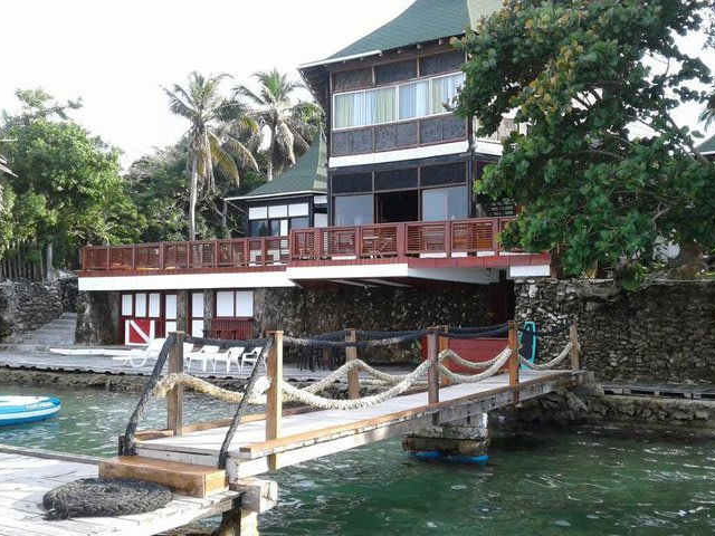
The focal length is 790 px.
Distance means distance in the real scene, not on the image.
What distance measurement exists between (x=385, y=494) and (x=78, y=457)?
172 inches

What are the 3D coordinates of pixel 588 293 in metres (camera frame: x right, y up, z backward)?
(5.54, -0.60, -18.91)

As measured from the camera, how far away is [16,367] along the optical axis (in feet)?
82.4

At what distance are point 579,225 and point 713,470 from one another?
4453 mm

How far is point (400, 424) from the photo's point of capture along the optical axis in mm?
10363

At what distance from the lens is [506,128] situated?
22.6 metres

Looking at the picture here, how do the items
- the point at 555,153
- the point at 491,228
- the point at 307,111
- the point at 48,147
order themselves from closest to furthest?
the point at 555,153, the point at 491,228, the point at 48,147, the point at 307,111

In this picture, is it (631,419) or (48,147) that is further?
(48,147)

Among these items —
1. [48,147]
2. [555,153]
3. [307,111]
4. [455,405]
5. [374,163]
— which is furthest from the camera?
[307,111]

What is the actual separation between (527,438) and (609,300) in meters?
4.97

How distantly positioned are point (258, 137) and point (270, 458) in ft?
125

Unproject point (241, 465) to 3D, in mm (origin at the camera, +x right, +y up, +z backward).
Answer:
(-1085, -1852, -7422)

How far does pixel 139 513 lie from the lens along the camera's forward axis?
6.45 metres

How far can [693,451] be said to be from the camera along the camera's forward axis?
14059mm

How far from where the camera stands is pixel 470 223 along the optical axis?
65.5ft

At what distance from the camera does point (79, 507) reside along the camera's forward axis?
6.39 m

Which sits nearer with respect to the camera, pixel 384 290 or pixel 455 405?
pixel 455 405

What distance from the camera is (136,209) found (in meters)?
38.0

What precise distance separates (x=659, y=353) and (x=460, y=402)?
8437mm

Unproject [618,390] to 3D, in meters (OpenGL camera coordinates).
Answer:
(5.64, -2.64, -17.02)

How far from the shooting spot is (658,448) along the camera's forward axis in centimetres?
1437

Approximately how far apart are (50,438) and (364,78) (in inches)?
533

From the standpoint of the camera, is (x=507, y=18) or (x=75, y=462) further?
(x=507, y=18)
